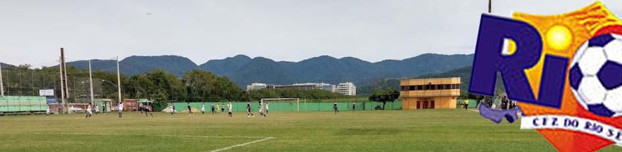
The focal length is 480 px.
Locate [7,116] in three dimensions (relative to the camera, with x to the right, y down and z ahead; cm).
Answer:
(-3106, 415, 4994)

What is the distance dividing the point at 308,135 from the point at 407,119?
1729 cm

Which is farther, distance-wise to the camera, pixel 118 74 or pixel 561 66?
pixel 118 74

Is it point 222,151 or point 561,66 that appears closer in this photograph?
point 561,66

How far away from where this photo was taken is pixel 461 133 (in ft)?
59.1

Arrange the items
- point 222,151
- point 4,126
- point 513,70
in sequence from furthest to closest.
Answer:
point 4,126 > point 222,151 > point 513,70

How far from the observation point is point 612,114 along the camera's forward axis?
405cm

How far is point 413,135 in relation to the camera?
17.2 metres

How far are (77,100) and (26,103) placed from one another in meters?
17.6

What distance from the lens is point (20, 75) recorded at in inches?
2518

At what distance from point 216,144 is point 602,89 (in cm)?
1218

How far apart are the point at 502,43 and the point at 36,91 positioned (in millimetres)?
73531

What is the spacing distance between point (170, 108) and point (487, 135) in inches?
2345

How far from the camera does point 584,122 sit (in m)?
4.05

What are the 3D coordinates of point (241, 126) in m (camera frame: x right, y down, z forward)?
(-3.58, 2.62, 25.12)

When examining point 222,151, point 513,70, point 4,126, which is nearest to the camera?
point 513,70

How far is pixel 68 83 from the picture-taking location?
2826 inches

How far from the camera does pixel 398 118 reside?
119ft

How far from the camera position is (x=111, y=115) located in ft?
164

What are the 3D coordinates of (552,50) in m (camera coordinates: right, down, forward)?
(2.00, -0.21, 3.98)

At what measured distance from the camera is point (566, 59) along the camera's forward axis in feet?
13.0

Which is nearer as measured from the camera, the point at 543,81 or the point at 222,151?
the point at 543,81

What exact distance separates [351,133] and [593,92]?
1492 centimetres
